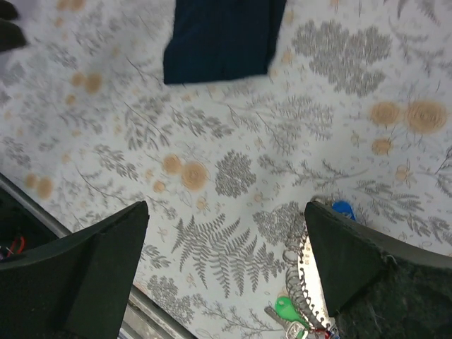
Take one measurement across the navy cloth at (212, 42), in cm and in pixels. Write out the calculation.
Real span: about 15.2 cm
Edge pixels: (169, 42), (276, 42)
Apparent span = 276 - 169 = 107 px
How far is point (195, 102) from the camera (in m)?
0.403
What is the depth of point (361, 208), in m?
0.313
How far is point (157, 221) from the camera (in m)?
0.397
